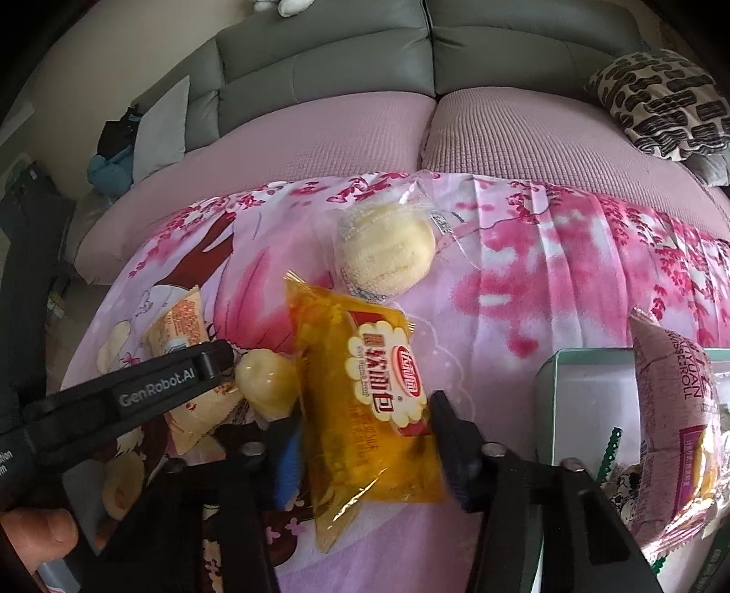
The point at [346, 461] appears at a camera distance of 0.088 metres.
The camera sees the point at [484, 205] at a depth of 0.200 metres.
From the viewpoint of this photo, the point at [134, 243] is 0.496 metres away.
